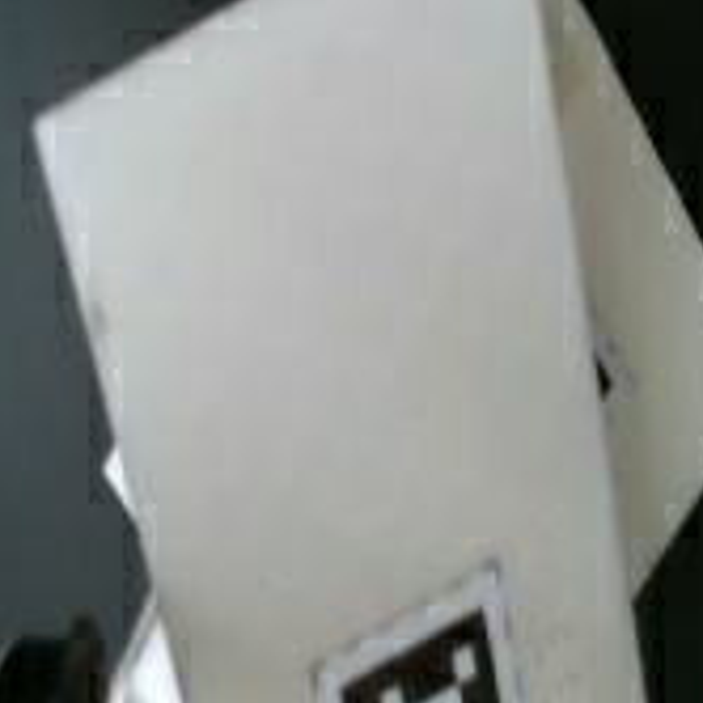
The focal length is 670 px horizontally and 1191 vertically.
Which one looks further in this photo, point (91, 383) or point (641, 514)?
point (91, 383)

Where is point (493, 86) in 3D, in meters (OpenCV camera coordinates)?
(0.017, -0.018, 0.078)

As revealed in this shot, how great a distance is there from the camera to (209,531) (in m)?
0.08

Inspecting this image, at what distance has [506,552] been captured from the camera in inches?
3.32

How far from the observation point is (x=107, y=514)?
0.857ft

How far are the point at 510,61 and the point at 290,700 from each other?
0.172 ft

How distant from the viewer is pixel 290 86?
0.255 ft

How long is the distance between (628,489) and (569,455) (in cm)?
4.0

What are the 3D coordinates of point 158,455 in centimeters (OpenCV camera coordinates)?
(-2.3, 0.7, 8.3)

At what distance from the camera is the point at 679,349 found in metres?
0.11

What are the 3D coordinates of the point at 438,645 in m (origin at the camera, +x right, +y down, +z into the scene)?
(0.011, 0.021, 0.086)

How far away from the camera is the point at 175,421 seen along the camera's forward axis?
0.08 m

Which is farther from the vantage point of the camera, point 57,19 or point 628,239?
point 57,19

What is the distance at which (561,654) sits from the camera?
0.282 feet

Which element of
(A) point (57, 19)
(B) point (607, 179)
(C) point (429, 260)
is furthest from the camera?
(A) point (57, 19)

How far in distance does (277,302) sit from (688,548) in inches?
9.28

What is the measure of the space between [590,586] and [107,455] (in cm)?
21.2

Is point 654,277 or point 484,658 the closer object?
point 484,658

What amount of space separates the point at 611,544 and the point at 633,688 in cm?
1.2

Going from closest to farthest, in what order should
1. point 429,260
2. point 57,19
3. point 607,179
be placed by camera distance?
point 429,260 → point 607,179 → point 57,19

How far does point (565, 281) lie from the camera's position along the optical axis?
0.08m

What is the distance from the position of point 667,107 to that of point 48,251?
0.747 feet

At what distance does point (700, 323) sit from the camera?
0.11 meters
